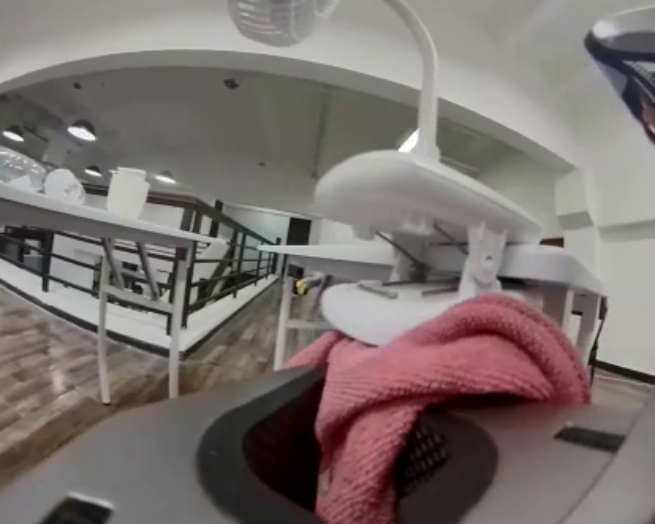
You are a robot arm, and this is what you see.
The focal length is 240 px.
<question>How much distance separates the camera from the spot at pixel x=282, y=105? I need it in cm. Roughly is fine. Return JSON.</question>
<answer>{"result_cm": 360}</answer>
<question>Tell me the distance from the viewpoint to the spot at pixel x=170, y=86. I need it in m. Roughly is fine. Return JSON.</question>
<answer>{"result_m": 2.89}</answer>
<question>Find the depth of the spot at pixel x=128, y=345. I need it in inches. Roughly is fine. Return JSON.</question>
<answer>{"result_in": 48}</answer>
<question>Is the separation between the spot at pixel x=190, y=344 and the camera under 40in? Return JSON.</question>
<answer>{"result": false}</answer>
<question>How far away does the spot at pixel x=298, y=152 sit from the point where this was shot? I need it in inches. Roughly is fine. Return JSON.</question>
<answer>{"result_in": 204}</answer>
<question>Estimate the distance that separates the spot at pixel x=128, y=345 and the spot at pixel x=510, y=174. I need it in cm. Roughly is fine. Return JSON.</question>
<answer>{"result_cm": 467}</answer>
